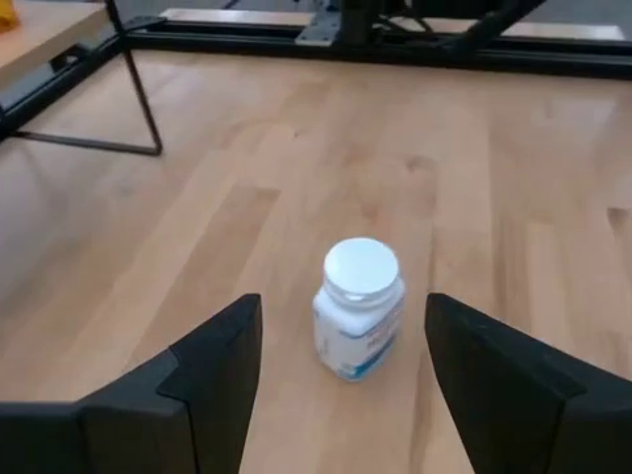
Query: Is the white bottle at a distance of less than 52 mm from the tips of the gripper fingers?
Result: No
